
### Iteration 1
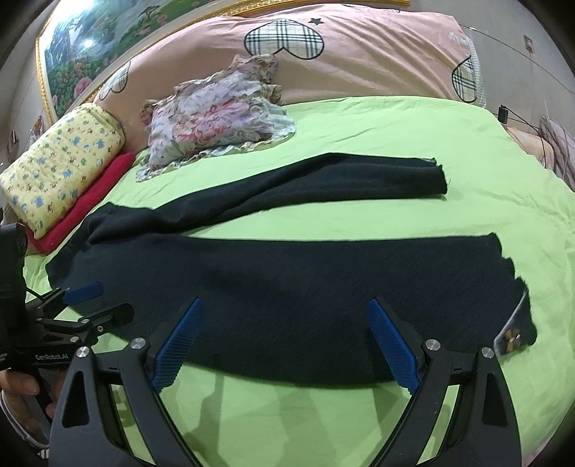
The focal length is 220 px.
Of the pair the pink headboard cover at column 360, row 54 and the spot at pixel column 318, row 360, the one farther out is the pink headboard cover at column 360, row 54.
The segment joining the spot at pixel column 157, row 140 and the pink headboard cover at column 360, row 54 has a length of 59.1 cm.
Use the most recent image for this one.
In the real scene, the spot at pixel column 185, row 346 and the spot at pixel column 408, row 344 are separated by 9.6 cm, point to point.

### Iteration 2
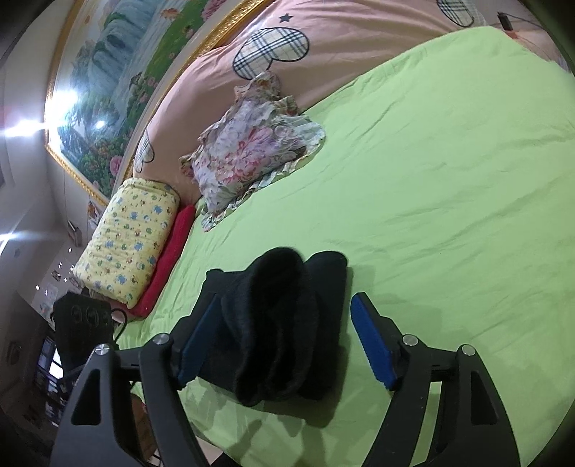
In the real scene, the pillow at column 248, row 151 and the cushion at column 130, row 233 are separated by 54.6 cm, point to point.
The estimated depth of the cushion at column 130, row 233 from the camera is 67.0 cm.
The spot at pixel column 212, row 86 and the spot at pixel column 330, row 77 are 32.0 cm apart.
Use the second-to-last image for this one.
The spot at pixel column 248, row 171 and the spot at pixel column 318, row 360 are 33.0 cm apart.
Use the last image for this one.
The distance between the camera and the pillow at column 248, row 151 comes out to 51.1 cm.
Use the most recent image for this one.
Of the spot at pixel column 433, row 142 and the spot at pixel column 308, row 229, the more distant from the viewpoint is the spot at pixel column 308, row 229.
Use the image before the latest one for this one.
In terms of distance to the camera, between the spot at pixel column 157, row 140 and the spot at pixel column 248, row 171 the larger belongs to the spot at pixel column 157, row 140.
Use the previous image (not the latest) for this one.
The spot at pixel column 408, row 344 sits 7.0 cm from the camera.
